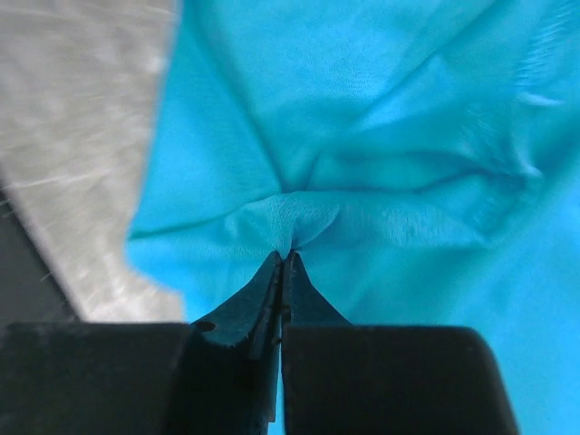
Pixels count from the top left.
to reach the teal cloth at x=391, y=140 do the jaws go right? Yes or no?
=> Yes.
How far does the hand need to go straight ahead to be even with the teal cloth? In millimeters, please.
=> 40
